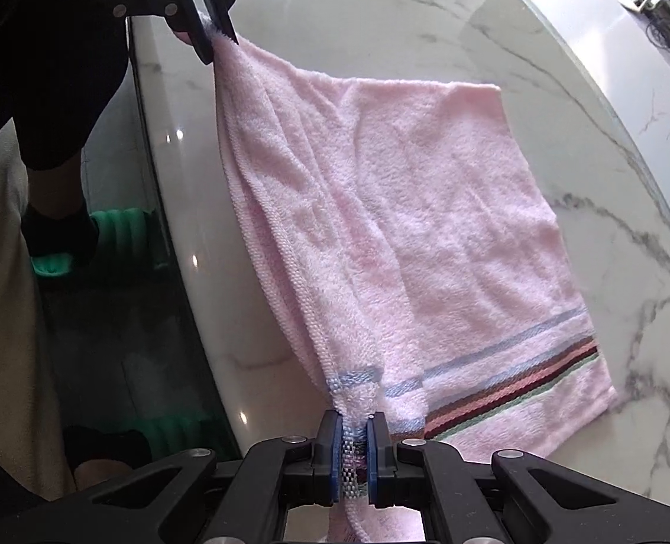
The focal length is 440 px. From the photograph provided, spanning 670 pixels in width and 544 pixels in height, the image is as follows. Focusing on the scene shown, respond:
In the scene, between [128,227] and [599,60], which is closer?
[128,227]

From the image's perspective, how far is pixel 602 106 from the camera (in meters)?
0.535

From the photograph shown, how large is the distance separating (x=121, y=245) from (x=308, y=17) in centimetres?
47.8

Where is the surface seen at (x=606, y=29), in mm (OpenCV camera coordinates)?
(992, -942, 1248)

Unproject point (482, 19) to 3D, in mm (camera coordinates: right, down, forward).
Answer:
(197, -355, 519)

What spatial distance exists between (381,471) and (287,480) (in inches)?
0.83

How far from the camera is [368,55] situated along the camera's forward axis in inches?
16.22

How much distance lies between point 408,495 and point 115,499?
6.2 cm

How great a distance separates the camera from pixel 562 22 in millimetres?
1417

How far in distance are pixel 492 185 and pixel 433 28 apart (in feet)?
0.834

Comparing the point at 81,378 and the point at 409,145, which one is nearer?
the point at 409,145

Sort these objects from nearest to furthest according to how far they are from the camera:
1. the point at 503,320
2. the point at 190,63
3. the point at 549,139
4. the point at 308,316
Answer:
1. the point at 308,316
2. the point at 503,320
3. the point at 190,63
4. the point at 549,139

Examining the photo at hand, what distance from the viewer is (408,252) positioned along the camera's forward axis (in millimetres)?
298

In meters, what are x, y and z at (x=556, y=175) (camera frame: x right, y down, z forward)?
(0.235, -0.108, 0.428)

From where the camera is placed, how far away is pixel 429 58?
1.441 feet

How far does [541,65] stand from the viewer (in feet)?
1.696

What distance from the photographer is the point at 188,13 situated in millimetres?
172

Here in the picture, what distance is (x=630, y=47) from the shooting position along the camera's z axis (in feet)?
3.892

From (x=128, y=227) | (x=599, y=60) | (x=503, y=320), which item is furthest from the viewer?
(x=599, y=60)

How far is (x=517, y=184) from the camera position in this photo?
36.6 centimetres

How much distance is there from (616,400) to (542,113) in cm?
33.6

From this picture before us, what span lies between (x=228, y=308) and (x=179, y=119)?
0.163 meters

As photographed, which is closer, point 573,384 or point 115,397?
point 573,384
